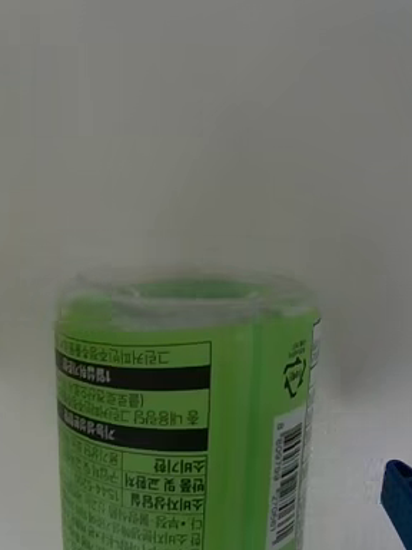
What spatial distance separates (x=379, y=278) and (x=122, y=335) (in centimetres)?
8.4

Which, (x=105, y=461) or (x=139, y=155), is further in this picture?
(x=139, y=155)

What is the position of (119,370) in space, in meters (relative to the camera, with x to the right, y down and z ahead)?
(-0.017, 0.019, 0.110)

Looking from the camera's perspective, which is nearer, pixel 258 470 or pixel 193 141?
pixel 258 470

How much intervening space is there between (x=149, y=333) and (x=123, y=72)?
0.291 feet

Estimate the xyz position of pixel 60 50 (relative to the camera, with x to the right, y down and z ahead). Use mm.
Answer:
(-42, -64, 164)

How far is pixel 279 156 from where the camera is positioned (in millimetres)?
161

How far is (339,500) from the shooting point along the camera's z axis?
0.172m

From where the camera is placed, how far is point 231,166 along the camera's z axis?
0.163m

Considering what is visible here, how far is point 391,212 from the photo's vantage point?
0.159 metres

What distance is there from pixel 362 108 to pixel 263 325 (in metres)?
0.077

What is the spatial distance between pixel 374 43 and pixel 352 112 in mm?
18

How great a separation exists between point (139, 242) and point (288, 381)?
7.2 cm

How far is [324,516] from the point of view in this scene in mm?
174

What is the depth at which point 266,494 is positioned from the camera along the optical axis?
117 mm

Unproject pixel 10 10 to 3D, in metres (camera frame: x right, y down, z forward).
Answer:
(-0.056, -0.076, 0.165)

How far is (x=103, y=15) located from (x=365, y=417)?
0.138 metres

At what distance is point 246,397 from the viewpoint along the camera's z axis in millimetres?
111

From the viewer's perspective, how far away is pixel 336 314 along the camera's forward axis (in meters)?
0.164

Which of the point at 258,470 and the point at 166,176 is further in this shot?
the point at 166,176

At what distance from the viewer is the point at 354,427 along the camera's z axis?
6.63 inches
